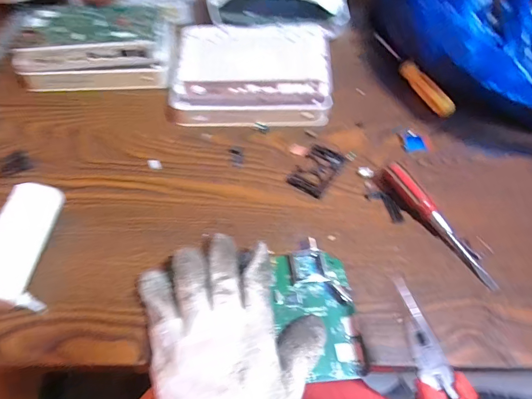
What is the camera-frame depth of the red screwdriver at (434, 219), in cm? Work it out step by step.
Edges: (383, 167), (494, 290)
Physical size across the line of sight ≈ 15.7 cm
Size in the image = √((494 − 383)² + (290 − 167)²) = 166 px
Focal length ≈ 360 px
Distance from the camera = focal length × physical size / size in the image = 360 × 15.7 / 166 = 34.0 cm
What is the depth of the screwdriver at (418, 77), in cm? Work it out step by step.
Edges: (373, 33), (453, 114)
Physical size across the line of sight ≈ 14.9 cm
Size in the image = √((453 − 373)² + (114 − 33)²) = 114 px
Distance from the camera = focal length × physical size / size in the image = 360 × 14.9 / 114 = 47.1 cm
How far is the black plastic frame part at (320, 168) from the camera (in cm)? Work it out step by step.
Edges: (332, 149), (301, 191)
Physical size across the line of sight ≈ 5.5 cm
Size in the image = √((332 − 301)² + (191 − 149)²) = 52 px
Distance from the camera = focal length × physical size / size in the image = 360 × 5.5 / 52 = 38.1 cm
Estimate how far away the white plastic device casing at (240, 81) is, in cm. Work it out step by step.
Edges: (172, 75), (331, 75)
Physical size across the line of sight ≈ 19.6 cm
Size in the image = 331 − 172 = 159 px
Distance from the camera = focal length × physical size / size in the image = 360 × 19.6 / 159 = 44.4 cm
